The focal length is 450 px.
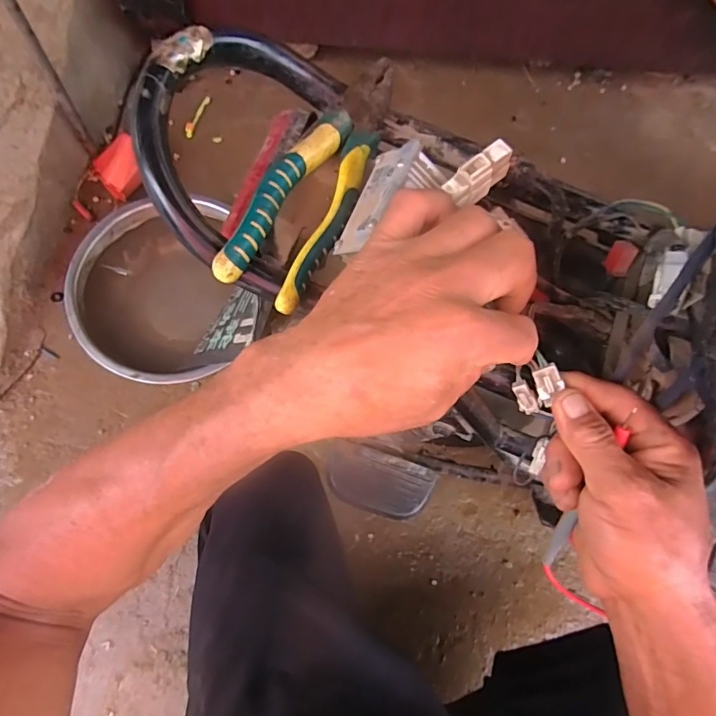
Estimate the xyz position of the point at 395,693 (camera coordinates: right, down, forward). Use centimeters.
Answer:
(4.0, 36.4, 45.2)

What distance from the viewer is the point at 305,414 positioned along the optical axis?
0.21m

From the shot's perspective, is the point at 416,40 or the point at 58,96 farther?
the point at 416,40

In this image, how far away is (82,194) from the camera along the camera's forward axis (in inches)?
41.34

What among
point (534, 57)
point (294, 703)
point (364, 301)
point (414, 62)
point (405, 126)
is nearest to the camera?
point (364, 301)

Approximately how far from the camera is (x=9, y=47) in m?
0.98

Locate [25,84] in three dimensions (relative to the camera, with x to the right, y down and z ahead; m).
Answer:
(-0.666, -0.536, 0.962)

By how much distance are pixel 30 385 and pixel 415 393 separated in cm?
95.9

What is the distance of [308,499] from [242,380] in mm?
334

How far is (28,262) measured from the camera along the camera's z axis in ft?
3.07

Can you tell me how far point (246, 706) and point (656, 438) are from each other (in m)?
0.43

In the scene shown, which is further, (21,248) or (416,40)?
(416,40)

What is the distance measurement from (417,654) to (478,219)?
73.4 cm

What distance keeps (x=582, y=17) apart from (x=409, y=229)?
1.01 metres

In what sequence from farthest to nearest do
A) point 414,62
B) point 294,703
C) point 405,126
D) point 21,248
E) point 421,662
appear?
point 414,62 → point 21,248 → point 421,662 → point 294,703 → point 405,126

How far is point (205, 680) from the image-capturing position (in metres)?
0.42

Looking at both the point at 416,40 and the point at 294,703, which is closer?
the point at 294,703

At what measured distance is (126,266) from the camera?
0.93 m

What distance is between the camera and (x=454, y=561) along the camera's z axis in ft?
2.54

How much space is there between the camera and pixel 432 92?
113.5cm

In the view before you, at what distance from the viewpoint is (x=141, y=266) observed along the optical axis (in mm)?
949

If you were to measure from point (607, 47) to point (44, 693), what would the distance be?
1284 millimetres

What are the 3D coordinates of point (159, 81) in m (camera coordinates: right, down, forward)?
(-0.111, -0.151, 0.270)
